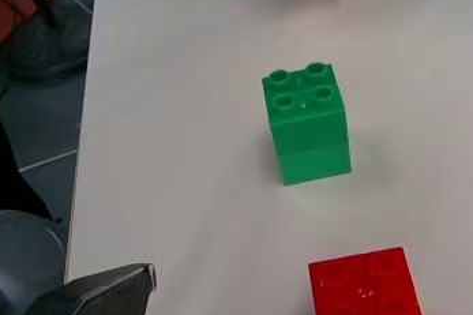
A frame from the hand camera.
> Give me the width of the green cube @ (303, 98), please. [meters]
0.029 m
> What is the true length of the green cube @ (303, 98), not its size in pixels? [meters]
0.044 m
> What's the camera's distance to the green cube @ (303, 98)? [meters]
0.206 m
